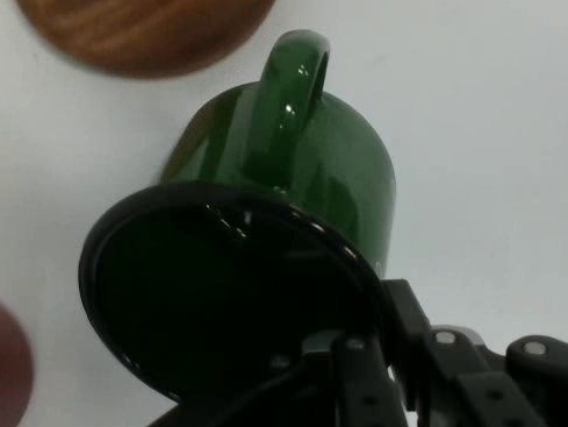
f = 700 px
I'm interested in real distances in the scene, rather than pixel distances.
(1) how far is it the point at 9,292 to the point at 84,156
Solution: Best guess: 7.5 centimeters.
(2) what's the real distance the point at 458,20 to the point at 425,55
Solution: Approximately 2.4 centimeters.
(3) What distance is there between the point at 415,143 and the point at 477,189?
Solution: It's about 3.7 centimeters.
